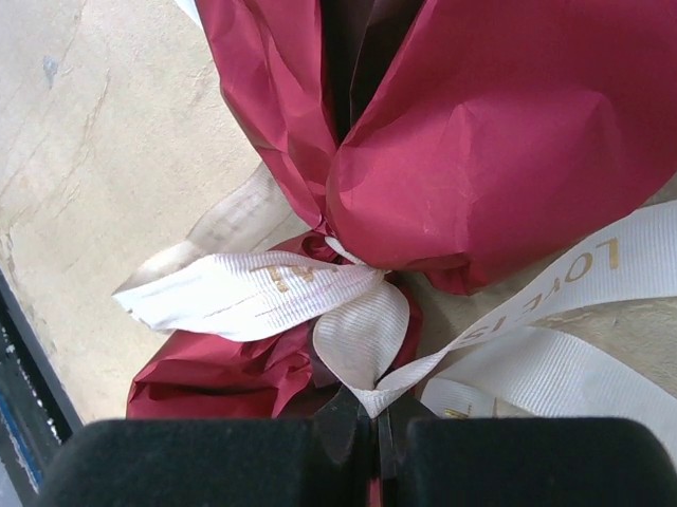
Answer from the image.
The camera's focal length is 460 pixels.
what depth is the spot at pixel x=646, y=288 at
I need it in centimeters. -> 11.6 centimeters.
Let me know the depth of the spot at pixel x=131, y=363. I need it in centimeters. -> 28.4 centimeters.
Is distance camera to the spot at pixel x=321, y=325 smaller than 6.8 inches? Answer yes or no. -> Yes.
